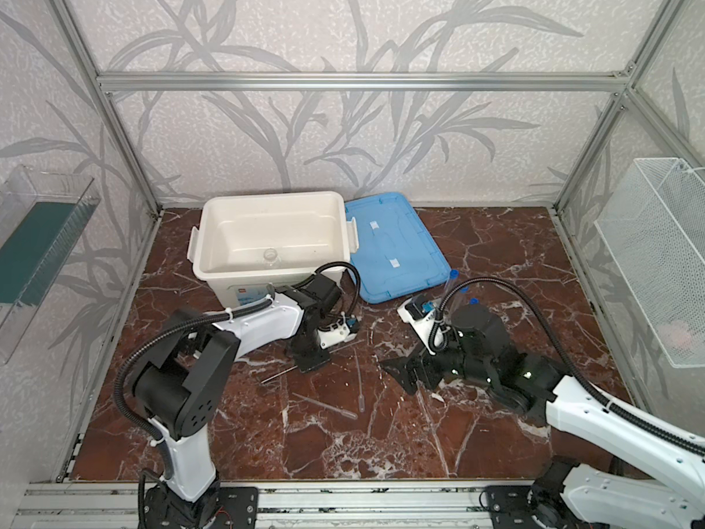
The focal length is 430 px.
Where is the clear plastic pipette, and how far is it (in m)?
(361, 403), 0.874 m
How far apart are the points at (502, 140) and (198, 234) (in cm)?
80.0
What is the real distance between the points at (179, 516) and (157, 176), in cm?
84.0
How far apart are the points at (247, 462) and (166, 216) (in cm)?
72.1
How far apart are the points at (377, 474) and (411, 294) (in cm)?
41.3
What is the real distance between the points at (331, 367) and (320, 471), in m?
0.204
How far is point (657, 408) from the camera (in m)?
0.924
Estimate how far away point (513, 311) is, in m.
1.025
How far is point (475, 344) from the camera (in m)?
0.610
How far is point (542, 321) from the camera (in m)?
0.612
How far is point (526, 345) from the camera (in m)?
0.962
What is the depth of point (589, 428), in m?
0.518
